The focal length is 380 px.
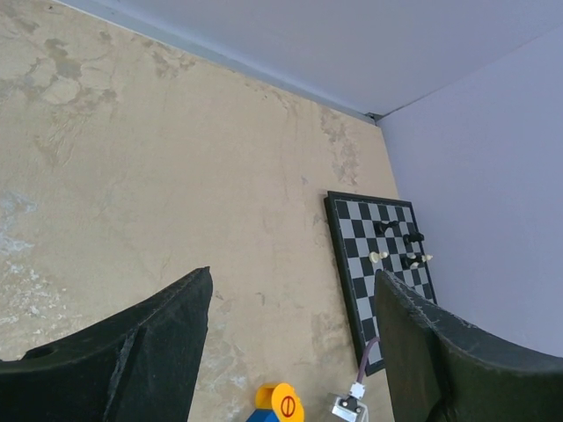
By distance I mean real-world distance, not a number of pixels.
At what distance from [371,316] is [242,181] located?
1.061ft

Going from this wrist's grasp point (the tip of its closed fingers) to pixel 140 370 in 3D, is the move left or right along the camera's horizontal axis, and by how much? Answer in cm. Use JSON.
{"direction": "left", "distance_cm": 3.6}

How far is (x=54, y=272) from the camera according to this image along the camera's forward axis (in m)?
0.368

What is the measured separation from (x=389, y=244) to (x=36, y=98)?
614mm

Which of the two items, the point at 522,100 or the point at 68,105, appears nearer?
the point at 68,105

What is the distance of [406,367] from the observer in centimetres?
9.5

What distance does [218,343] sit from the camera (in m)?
0.459

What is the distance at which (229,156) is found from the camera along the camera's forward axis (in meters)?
0.562

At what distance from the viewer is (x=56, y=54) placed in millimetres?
435

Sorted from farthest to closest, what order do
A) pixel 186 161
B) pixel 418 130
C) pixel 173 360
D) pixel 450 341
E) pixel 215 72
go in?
pixel 418 130, pixel 215 72, pixel 186 161, pixel 173 360, pixel 450 341

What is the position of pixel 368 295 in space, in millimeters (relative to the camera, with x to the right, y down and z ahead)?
(153, 150, 654)

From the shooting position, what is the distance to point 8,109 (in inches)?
15.17

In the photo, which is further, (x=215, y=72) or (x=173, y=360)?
(x=215, y=72)

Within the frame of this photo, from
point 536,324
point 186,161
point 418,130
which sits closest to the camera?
point 186,161

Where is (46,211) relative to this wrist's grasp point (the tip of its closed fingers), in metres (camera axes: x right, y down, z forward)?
(-0.230, -0.025, 0.232)

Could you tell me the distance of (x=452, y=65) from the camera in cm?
78.0

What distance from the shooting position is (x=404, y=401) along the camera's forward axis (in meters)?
0.099

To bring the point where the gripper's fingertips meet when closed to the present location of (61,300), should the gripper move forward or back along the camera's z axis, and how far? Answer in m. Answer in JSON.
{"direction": "forward", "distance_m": 0.217}

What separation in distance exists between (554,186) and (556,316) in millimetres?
251

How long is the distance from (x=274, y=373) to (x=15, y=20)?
50.0cm

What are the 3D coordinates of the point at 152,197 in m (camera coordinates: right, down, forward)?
(-0.151, -0.016, 0.460)

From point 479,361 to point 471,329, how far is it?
2.8cm

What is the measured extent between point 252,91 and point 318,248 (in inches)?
11.23

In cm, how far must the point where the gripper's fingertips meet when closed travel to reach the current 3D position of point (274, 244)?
42.4

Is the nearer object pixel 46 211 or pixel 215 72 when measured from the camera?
pixel 46 211

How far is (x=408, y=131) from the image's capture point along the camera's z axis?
0.920 metres

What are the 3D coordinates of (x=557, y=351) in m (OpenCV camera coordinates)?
(0.530, 0.270, 0.676)
